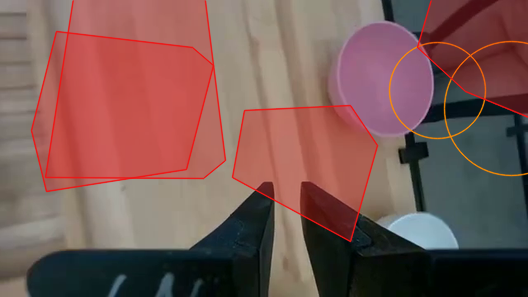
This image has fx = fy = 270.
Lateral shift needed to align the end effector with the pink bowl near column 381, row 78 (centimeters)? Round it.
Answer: 17 right
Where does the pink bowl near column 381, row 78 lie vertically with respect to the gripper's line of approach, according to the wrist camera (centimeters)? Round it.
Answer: 2 up
